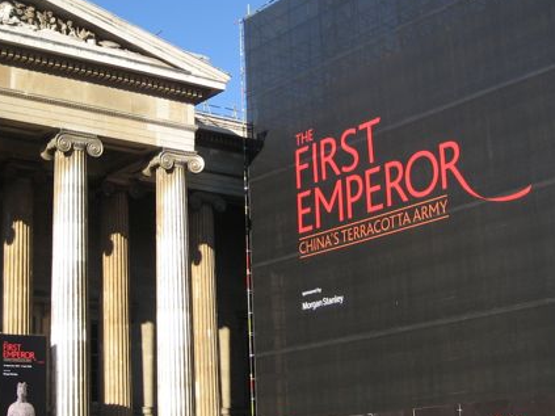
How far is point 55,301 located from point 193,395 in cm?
521

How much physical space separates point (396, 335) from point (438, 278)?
206 cm

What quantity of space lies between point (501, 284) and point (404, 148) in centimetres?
519

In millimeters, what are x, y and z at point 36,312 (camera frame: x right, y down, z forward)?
(-7739, 3365, 35816)

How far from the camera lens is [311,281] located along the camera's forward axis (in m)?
33.6

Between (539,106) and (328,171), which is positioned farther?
(328,171)

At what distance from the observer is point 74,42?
32015 millimetres

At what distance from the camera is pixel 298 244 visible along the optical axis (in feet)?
113

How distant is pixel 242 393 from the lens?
4010cm

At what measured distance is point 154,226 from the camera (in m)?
39.8

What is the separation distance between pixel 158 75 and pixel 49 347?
8658mm

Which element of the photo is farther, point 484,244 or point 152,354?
point 152,354

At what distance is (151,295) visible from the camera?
3901cm

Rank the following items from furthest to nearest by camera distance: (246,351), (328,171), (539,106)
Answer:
(246,351) > (328,171) > (539,106)

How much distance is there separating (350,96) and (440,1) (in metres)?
4.00

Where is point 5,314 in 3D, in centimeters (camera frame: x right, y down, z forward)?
(-794, 311, 3265)

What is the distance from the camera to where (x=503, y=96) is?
28.9 metres

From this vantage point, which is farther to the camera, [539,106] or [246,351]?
[246,351]

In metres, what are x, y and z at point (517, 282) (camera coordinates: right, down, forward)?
(5.89, 1.83, 27.64)

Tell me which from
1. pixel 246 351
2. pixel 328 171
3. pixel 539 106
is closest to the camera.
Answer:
pixel 539 106

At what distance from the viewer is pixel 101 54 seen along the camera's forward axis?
32343 millimetres

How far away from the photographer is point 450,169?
97.5 ft

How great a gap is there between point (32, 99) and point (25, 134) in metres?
1.49
